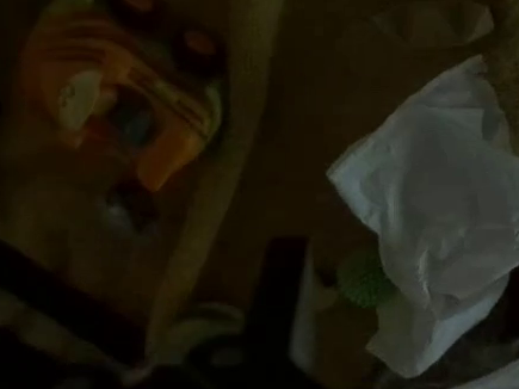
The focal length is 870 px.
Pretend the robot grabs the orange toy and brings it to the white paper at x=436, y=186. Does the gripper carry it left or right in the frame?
Right.
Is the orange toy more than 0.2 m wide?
No.
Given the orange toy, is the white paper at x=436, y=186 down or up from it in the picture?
Down.
